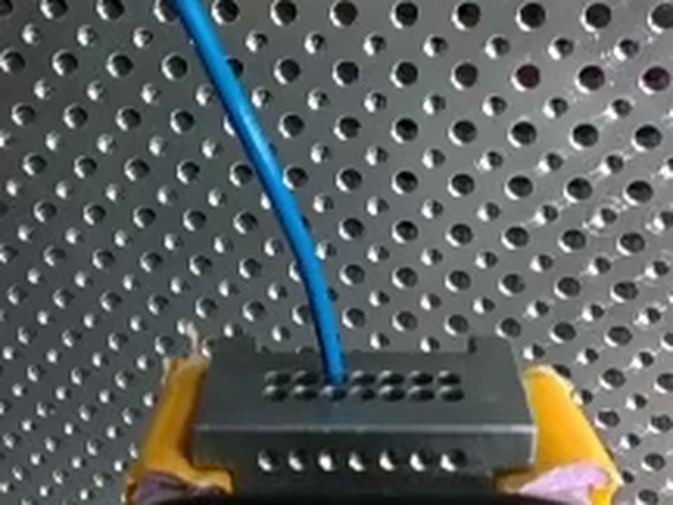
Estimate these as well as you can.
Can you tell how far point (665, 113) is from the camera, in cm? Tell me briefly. From the lens, point (665, 113) is about 30.6 cm away.
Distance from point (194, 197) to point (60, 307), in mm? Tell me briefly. Measured point to point, point (60, 307) and point (194, 197) are 84 mm apart.
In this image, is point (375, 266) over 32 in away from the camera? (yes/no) no
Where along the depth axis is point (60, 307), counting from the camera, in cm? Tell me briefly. From where the picture was taken, point (60, 307) is about 39.0 cm away.
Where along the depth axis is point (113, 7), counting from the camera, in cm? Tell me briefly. In camera coordinates, point (113, 7) has a depth of 32.4 cm.
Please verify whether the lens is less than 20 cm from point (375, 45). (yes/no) no
